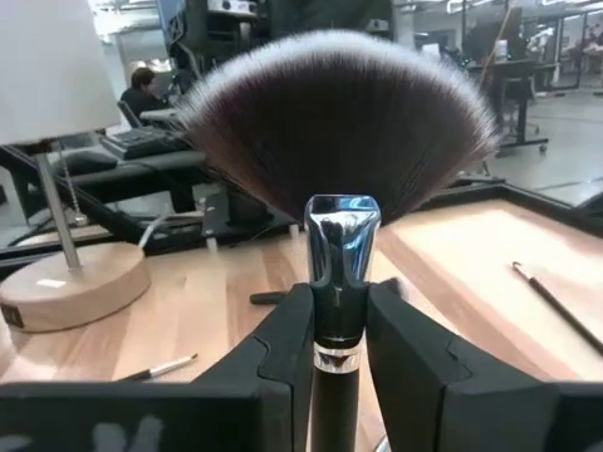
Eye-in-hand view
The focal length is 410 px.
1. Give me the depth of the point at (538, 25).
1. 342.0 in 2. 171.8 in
2
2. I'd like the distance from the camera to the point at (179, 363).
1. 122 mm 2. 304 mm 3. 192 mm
2
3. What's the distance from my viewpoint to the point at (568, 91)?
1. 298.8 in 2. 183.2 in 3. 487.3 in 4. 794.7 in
2
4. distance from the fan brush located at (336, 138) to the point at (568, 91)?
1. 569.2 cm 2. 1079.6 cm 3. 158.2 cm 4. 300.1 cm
1
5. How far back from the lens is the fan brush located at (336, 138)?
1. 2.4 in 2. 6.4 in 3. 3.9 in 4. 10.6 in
3
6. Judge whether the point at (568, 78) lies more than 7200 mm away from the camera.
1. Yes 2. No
2
